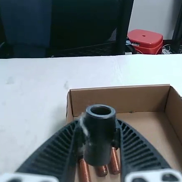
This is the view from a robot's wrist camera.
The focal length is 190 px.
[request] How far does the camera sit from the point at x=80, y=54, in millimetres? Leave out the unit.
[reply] 659
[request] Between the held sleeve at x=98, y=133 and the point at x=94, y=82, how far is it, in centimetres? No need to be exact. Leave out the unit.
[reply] 25
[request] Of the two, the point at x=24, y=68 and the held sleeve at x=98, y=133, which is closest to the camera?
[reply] held sleeve at x=98, y=133
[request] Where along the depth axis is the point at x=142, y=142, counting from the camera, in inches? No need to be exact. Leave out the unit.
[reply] 4
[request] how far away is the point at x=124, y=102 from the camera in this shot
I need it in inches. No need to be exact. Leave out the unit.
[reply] 11
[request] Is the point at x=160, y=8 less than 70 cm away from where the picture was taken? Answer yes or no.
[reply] No.
